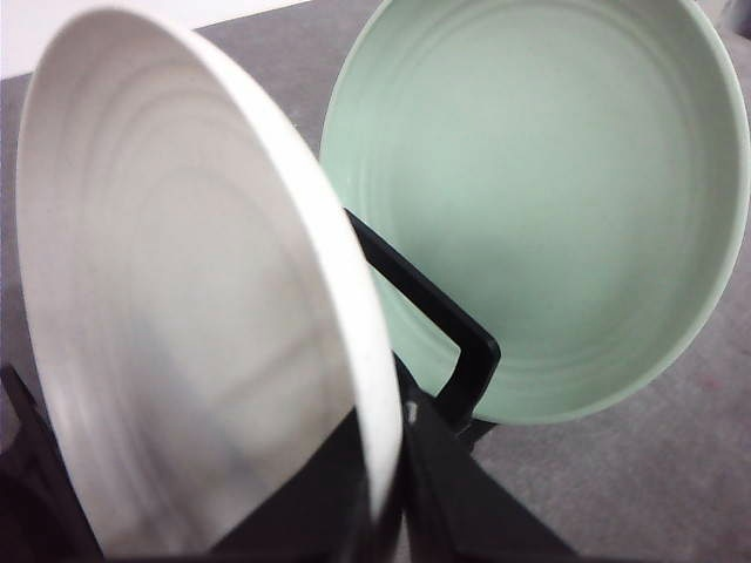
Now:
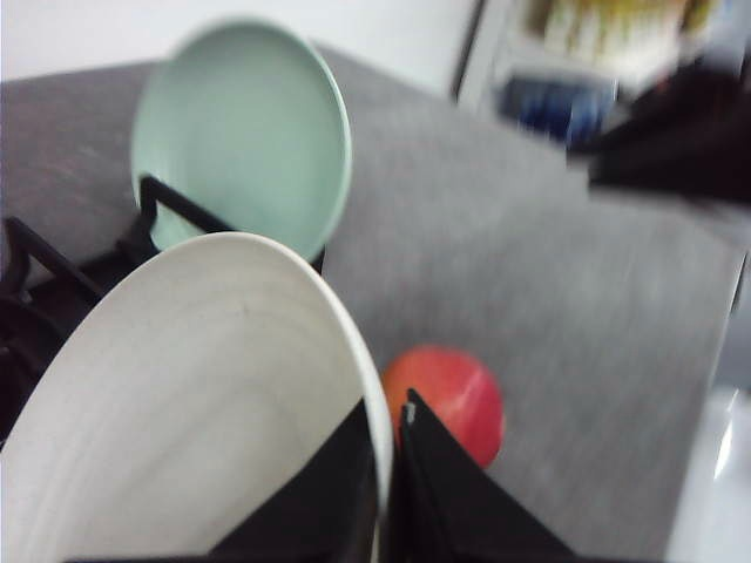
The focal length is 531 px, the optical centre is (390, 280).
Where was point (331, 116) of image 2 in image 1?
[695, 141]
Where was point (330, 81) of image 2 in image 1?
[717, 76]
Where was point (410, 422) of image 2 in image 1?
on the gripper
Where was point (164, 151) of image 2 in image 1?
[367, 160]
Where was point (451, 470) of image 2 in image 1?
on the gripper
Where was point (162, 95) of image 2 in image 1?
[371, 77]
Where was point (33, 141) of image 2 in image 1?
hidden
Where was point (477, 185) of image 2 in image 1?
out of view
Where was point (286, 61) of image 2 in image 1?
[602, 26]
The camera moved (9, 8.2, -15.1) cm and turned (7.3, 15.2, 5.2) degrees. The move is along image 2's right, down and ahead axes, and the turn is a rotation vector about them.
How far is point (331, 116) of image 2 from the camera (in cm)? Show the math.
Match in image 1: (695, 141)
Lens distortion: small
Corrected for the turn = (695, 141) rotated by (-7.3, -15.2, -5.2) degrees = (515, 204)
Shift in x = 515 - 331 = 184 px
Pixels from centre = 515 - 390 = 125 px
Depth = (focal length * move right - pixels from centre * move ahead) / shift = (531 * 9 - 125 * (-15.1)) / 184 = (4779 - (-1887.5)) / 184 = 6666.5 / 184 = 36.2 cm
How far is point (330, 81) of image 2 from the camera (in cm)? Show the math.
Match in image 1: (717, 76)
Lens distortion: small
Corrected for the turn = (717, 76) rotated by (-7.3, -15.2, -5.2) degrees = (525, 149)
Shift in x = 525 - 330 = 195 px
Pixels from centre = 525 - 390 = 135 px
Depth = (focal length * move right - pixels from centre * move ahead) / shift = (531 * 9 - 135 * (-15.1)) / 195 = (4779 - (-2038.5)) / 195 = 6817.5 / 195 = 35.0 cm
